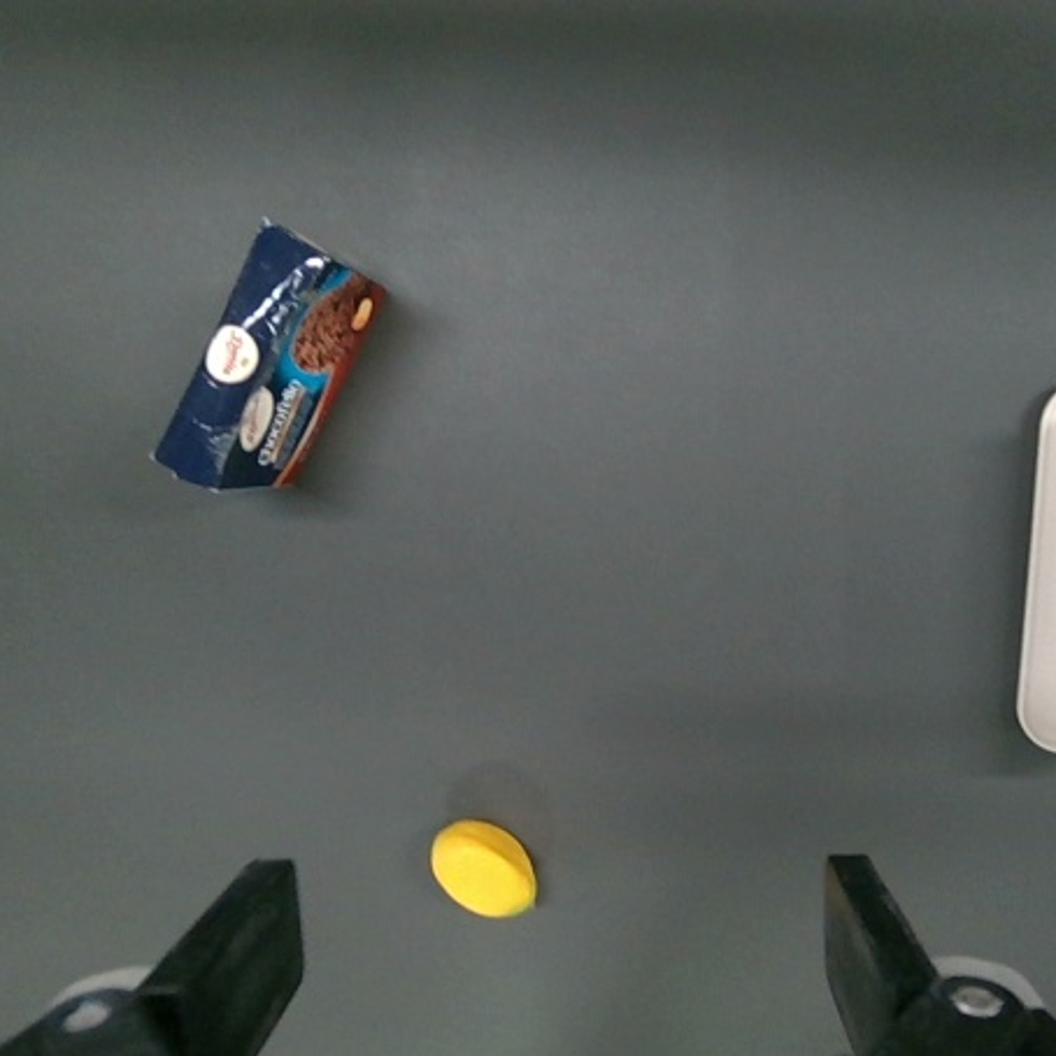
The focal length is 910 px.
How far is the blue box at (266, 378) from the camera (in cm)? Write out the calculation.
True size ≈ 15.3 cm
Endpoints: (213, 489), (326, 255)
Size in the image = √((326 − 213)² + (489 − 255)²) = 260 px
Distance from the camera = focal length × true size ÷ size in the image = 910 × 15.3 ÷ 260 = 53.5 cm
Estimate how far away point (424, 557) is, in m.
0.653
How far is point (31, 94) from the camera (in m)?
0.615
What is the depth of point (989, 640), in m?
0.648
